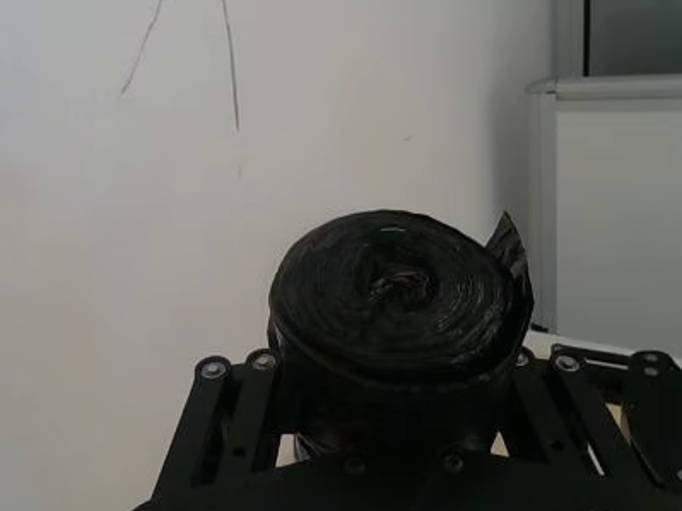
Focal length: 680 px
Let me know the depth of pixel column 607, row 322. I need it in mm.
837 mm
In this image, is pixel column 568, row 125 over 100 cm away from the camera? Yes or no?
no
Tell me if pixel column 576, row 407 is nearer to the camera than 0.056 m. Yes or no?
no
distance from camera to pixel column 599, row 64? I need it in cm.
101.3 cm
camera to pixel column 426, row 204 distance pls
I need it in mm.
617 mm
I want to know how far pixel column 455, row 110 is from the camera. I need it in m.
0.657 m
